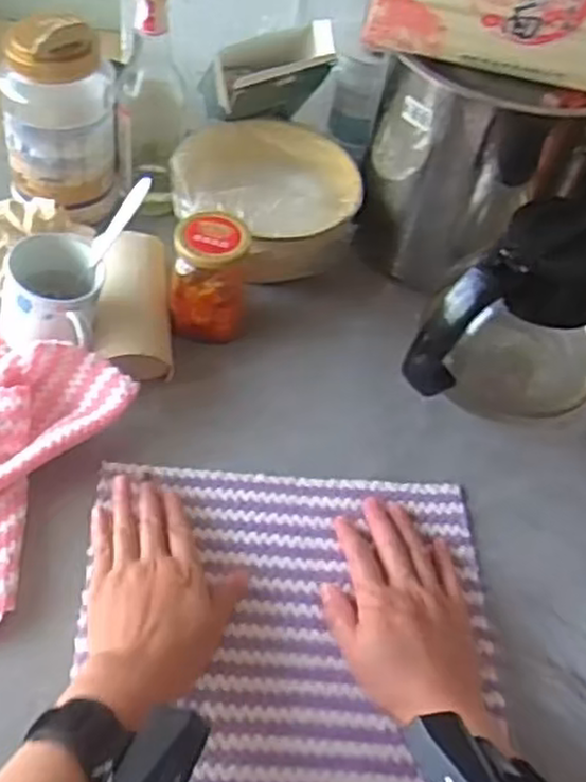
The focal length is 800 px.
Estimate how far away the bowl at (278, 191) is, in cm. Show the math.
Edge pixels: (171, 196), (363, 196)
Actual span ≈ 18.3 cm
Span in the image = 363 - 171 = 192 px
Depth = focal length × actual span / span in the image = 800 × 18.3 / 192 = 76.2 cm
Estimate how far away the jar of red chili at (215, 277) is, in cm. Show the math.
Edge pixels: (214, 211), (203, 342)
Actual span ≈ 11.6 cm
Span in the image = √((214 - 203)² + (342 - 211)²) = 131 px
Depth = focal length × actual span / span in the image = 800 × 11.6 / 131 = 70.8 cm
